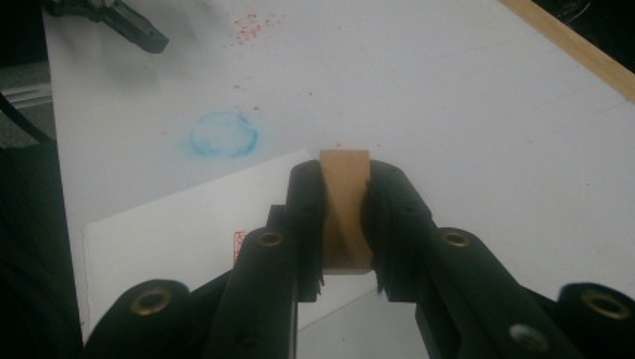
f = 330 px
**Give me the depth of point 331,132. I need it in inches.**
10.0

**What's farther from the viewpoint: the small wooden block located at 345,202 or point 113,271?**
point 113,271

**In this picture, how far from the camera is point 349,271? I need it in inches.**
3.7

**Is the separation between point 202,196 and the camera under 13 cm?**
no

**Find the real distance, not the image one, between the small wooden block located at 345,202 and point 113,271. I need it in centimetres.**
15.2

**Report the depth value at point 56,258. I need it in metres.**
0.222

